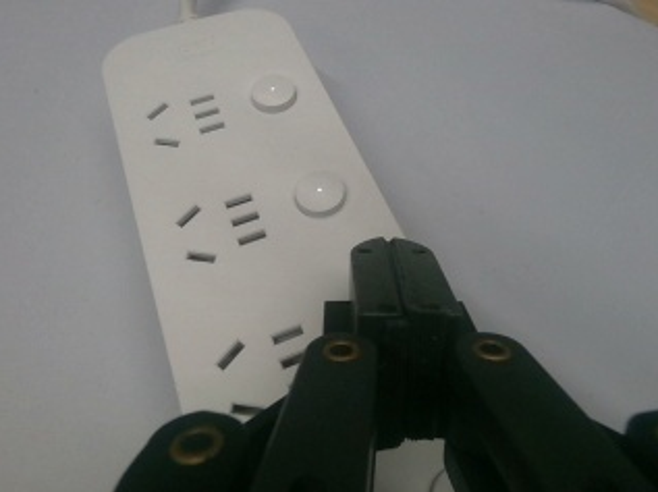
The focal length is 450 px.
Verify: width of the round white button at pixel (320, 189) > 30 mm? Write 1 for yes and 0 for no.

0

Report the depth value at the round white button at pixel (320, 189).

Roughly 129 mm.

